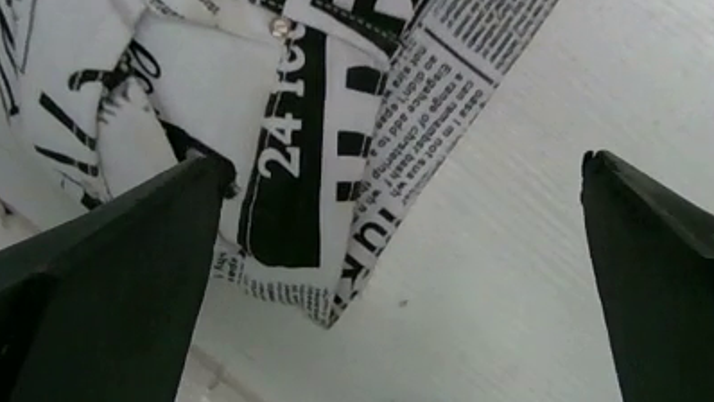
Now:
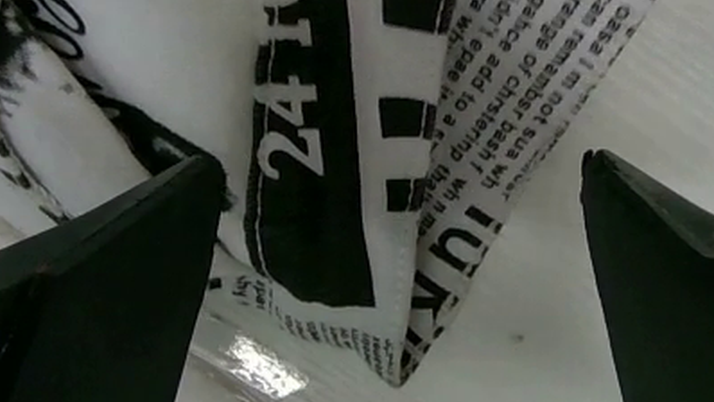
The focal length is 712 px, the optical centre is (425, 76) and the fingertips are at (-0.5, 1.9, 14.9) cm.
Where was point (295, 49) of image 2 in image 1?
[292, 97]
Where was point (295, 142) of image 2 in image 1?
[283, 155]
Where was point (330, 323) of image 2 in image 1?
[286, 282]
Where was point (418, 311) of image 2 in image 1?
[342, 278]
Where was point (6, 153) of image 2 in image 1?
[93, 148]
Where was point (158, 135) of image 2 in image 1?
[192, 146]
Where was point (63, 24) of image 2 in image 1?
[146, 70]
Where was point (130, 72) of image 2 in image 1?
[182, 105]
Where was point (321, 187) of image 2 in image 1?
[296, 184]
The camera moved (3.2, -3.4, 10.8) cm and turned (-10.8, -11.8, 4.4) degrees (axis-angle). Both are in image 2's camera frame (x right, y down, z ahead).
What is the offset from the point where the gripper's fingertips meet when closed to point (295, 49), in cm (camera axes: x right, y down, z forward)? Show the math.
In image 1: (292, 97)
Lens distortion: small
Corrected for the turn = (292, 97) rotated by (10.8, 11.8, -4.4) degrees = (437, -33)
Shift in x = 437 - 295 = 142 px
Pixels from centre = 437 - 425 = 12 px
Depth = (focal length × move right - pixels from centre × move ahead) / shift = (712 × 3.2 - 12 × 10.8) / 142 = (2278.4 - 129.6) / 142 = 2148.8 / 142 = 15.1 cm
Right of the camera = (x - centre x) × depth / focal length = (295 - 425) × 15.1 / 712 = -2.8 cm
Down from the camera = (y - centre y) × depth / focal length = (49 - 76) × 15.1 / 712 = -0.6 cm
From the fingertips = (right, down, depth) - fingertips = (-2.8, -0.6, 15.1) - (-0.5, 1.9, 14.9) = (-2.3, -2.5, 0.2) cm
If I closed now, would that point be between the fingertips? no
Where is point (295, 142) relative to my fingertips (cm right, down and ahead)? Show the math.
In image 1: (283, 155)
Lens distortion: small
Corrected for the turn = (283, 155) rotated by (10.8, 11.8, -4.4) degrees = (433, 25)
Shift in x = 433 - 295 = 138 px
Pixels from centre = 433 - 425 = 8 px
Depth = (focal length × move right - pixels from centre × move ahead) / shift = (712 × 3.2 - 8 × 10.8) / 138 = (2278.4 - 86.4) / 138 = 2192 / 138 = 15.9 cm
Right of the camera = (x - centre x) × depth / focal length = (295 - 425) × 15.9 / 712 = -2.9 cm
Down from the camera = (y - centre y) × depth / focal length = (142 - 76) × 15.9 / 712 = 1.5 cm
From the fingertips = (right, down, depth) - fingertips = (-2.9, 1.5, 15.9) - (-0.5, 1.9, 14.9) = (-2.4, -0.4, 1.0) cm
If I closed now, would that point be between the fingertips? maybe
